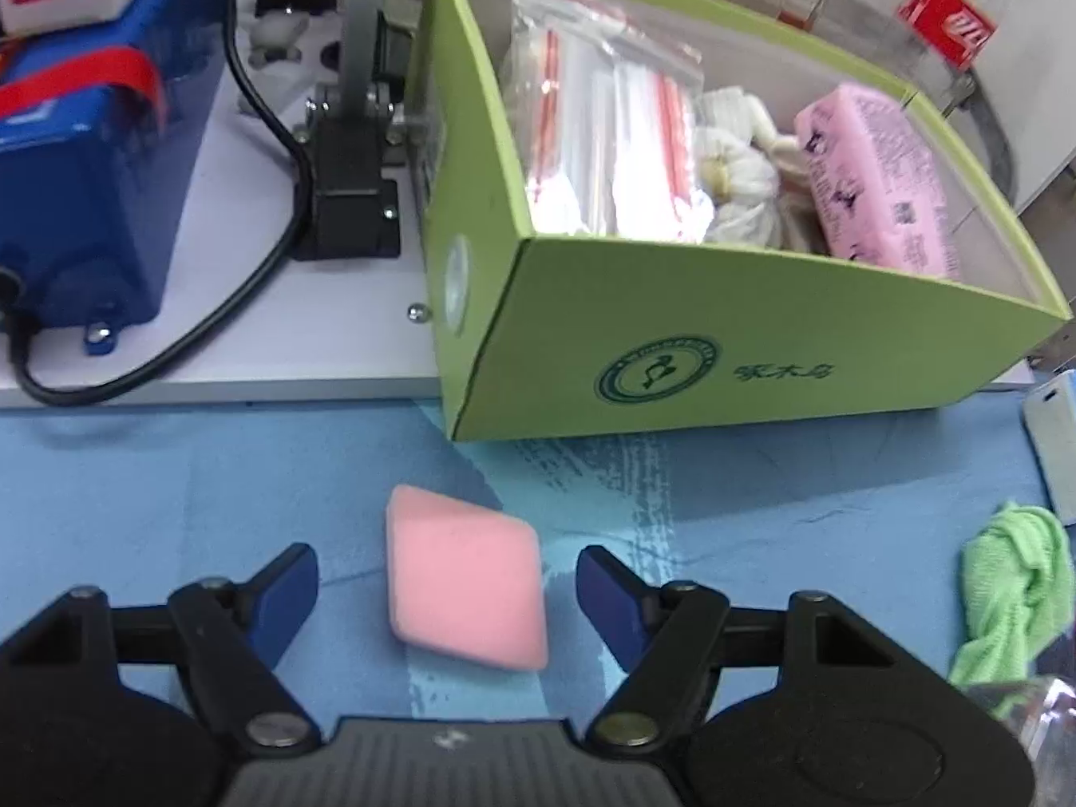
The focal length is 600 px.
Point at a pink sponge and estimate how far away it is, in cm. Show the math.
Position in the image: (465, 586)
Edge pixels: (466, 502), (466, 660)
Apparent span = 660 - 502 = 158 px
Real span ≈ 4.4 cm
Distance from the camera = focal length * real span / apparent span = 600 * 4.4 / 158 = 16.7 cm
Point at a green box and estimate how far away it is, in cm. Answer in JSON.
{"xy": [716, 358], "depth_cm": 15.0}
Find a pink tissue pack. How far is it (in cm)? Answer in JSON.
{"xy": [876, 175], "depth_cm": 16.9}
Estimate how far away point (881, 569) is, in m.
0.203
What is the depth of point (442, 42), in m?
0.160
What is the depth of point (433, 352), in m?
0.192
